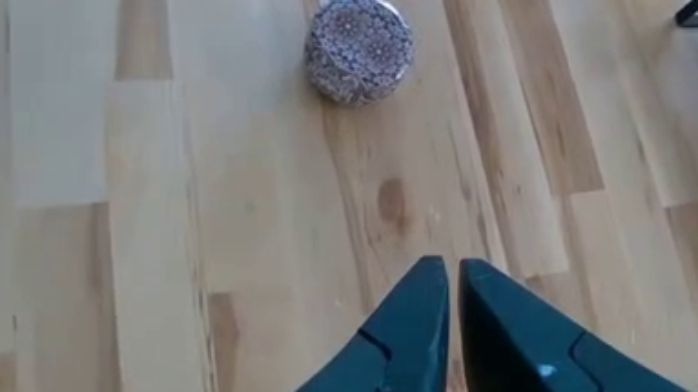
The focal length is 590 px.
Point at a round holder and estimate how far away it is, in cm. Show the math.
Location: (359, 46)
Edge pixels: (307, 49), (412, 49)
Size in the image = 412 - 307 = 105 px
True size ~ 6.2 cm
Depth = focal length * true size / size in the image = 590 * 6.2 / 105 = 34.8 cm
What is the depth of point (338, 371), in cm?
6.5
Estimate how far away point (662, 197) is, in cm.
42.3
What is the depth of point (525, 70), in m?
0.421
